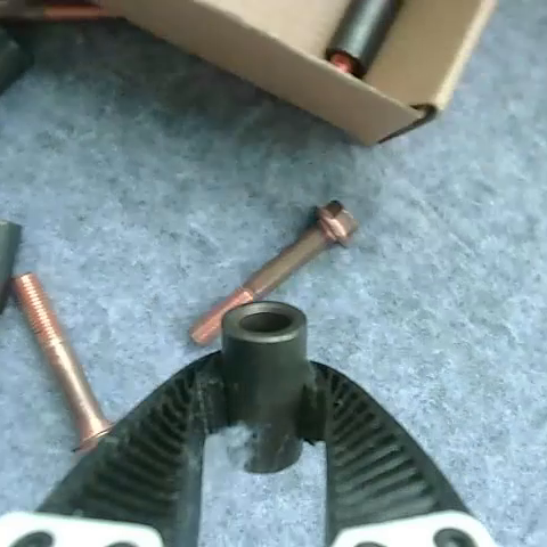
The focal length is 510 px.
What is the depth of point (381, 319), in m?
0.206
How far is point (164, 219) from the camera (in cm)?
19.9
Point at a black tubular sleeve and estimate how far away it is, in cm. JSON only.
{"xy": [263, 343], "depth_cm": 10.5}
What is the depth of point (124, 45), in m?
0.197
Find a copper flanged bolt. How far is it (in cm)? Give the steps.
Position in the image: (278, 272)
Opposite edges: (190, 328), (348, 213)
Size in pixels = √((348 − 190)² + (328 − 213)²) = 195 px
Physical size ≈ 7.4 cm
Distance = focal length × physical size ÷ size in pixels = 510 × 7.4 ÷ 195 = 19.4 cm
